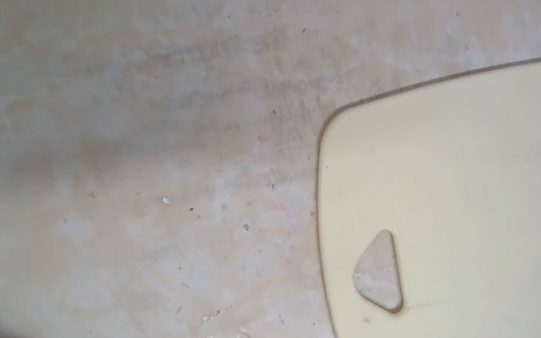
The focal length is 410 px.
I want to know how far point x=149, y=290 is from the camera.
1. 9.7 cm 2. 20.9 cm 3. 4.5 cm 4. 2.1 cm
2.
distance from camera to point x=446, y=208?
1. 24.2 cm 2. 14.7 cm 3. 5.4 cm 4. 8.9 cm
1.
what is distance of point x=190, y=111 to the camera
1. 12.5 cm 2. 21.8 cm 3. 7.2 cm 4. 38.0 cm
2.
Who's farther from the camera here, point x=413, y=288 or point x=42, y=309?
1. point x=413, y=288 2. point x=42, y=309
1.
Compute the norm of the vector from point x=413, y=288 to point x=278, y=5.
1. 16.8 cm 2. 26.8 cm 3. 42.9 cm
1.
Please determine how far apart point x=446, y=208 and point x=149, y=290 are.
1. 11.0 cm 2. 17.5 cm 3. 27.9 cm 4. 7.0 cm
2.
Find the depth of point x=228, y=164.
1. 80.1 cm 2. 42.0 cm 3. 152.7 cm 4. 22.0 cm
4.
